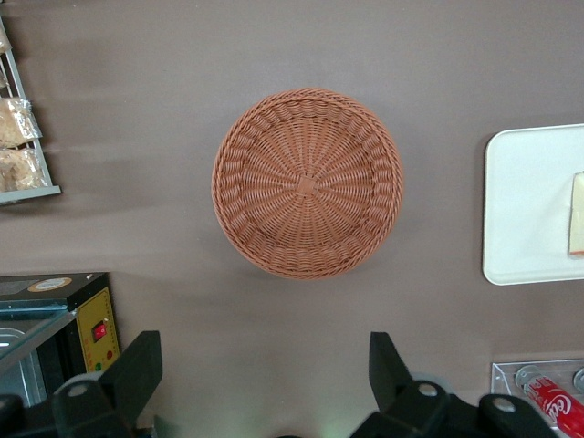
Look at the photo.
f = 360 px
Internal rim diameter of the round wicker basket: 27.2 cm
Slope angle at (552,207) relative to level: 0°
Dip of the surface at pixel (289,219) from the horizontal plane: 1°
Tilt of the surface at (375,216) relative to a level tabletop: 56°
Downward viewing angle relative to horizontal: 79°
